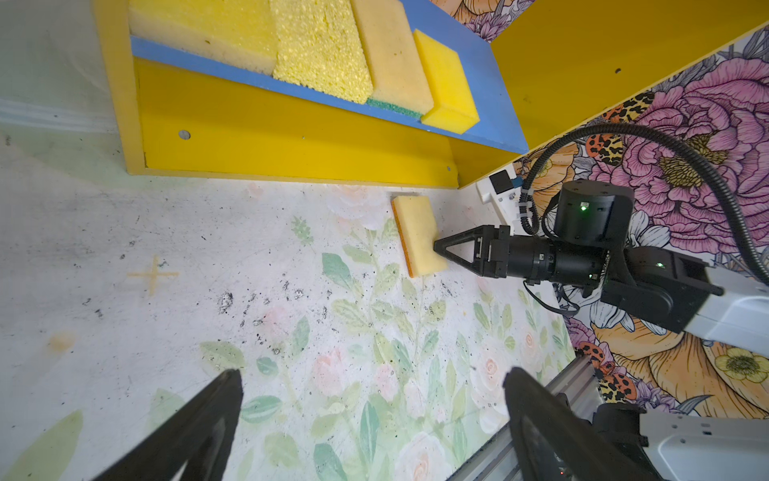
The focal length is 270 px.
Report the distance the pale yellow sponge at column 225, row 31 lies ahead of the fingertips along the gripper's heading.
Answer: 11.8 cm.
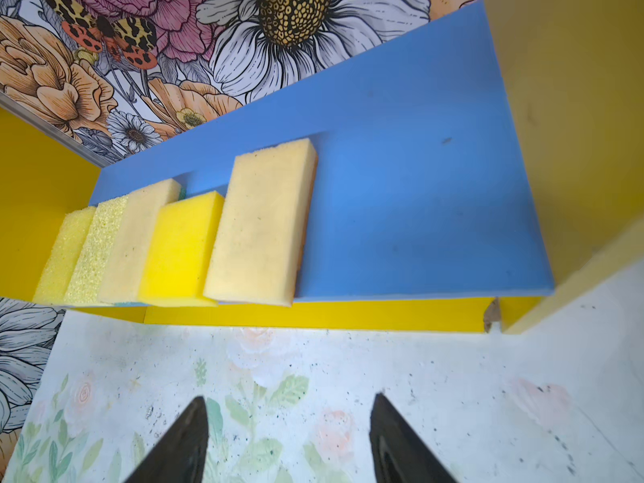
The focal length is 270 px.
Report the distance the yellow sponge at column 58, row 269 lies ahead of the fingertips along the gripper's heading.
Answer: 22.7 cm.
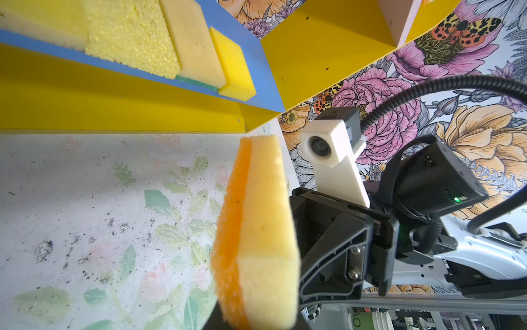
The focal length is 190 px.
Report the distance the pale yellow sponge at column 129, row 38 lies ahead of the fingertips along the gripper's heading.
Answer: 12.2 cm.
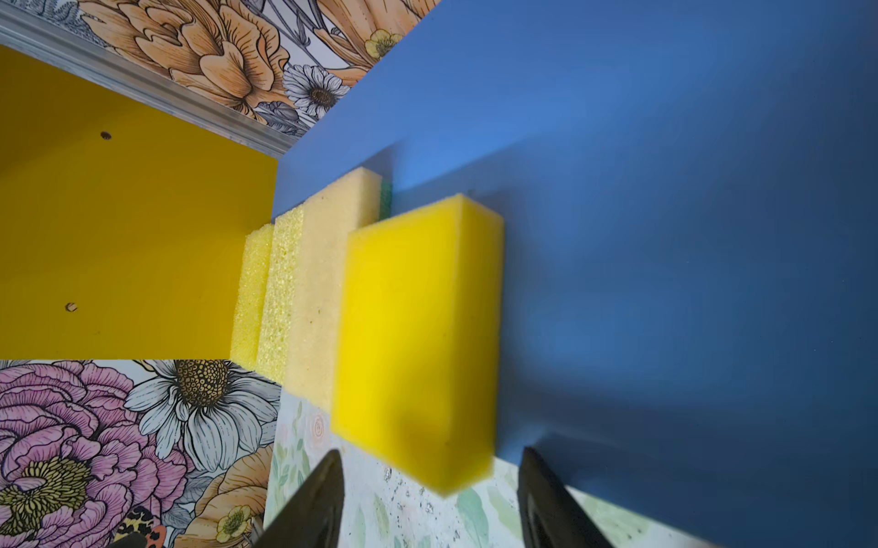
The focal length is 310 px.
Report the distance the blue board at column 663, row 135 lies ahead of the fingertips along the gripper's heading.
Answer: 2.8 cm.
